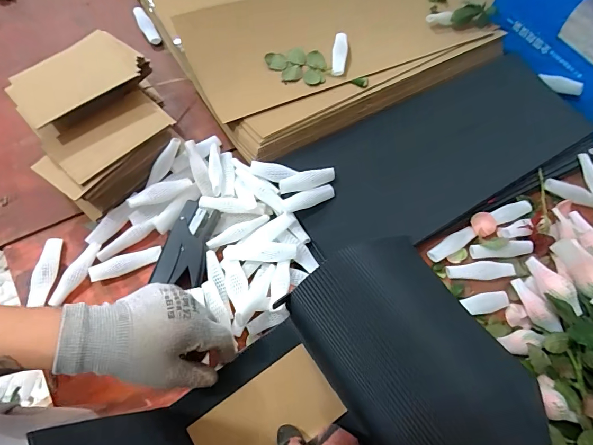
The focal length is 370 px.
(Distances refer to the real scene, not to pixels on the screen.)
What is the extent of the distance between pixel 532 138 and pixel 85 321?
0.716 meters

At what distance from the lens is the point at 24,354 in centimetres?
27.3

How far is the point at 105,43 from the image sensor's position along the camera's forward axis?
522 mm

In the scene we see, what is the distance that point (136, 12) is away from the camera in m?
0.691

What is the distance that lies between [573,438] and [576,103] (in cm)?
59.3

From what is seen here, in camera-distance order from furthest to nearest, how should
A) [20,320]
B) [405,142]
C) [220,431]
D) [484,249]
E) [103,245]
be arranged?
[405,142] > [484,249] > [103,245] > [220,431] > [20,320]

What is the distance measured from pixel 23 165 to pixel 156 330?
40.1 cm

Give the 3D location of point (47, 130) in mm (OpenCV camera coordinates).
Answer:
(-327, -121, 481)

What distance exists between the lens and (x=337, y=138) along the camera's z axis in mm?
576

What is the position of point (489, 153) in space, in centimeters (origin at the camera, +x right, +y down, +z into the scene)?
(34.4, -12.2, 65.3)

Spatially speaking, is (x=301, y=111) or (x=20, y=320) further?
(x=301, y=111)

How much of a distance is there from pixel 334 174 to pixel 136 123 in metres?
0.283

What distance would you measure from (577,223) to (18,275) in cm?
79.8

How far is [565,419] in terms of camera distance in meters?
0.406

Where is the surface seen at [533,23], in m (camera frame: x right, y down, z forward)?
(0.461, -0.386, 0.710)

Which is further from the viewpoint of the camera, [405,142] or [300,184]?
[405,142]

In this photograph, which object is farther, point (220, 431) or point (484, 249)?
point (484, 249)

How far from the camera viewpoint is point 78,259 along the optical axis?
0.470 metres

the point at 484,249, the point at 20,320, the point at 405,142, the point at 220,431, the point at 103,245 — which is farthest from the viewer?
the point at 405,142

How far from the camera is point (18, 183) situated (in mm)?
525

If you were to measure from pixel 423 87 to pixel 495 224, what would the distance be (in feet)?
0.883

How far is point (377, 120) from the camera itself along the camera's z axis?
603mm

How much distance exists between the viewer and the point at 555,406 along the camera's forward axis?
397 mm
